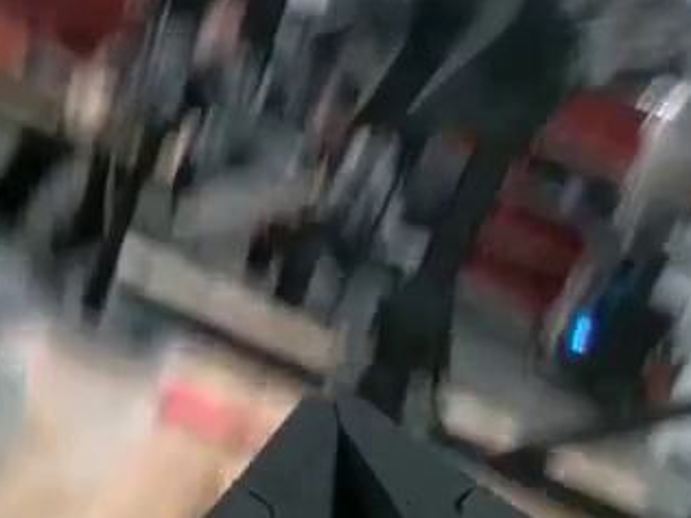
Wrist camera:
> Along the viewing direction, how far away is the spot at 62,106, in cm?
216.9 cm.
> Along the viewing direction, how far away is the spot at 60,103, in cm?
216.8 cm.
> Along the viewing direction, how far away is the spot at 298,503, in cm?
6.9 cm.
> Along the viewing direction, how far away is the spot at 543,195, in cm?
435.7 cm.
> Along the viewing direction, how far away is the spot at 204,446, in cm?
60.9 cm.
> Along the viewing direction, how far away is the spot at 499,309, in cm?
449.8 cm.
